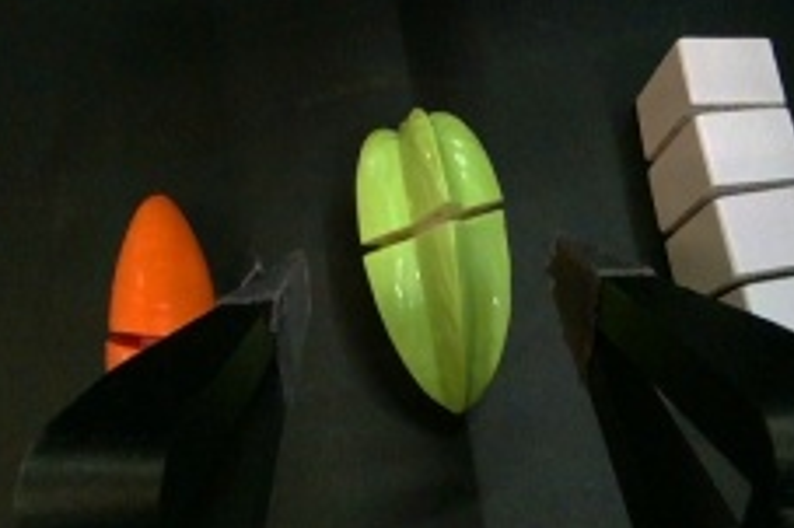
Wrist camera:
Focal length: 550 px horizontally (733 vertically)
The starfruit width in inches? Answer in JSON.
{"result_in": 1.8}
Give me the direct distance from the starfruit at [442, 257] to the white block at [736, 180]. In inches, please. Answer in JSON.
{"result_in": 4.0}
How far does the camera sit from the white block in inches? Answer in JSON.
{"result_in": 7.1}
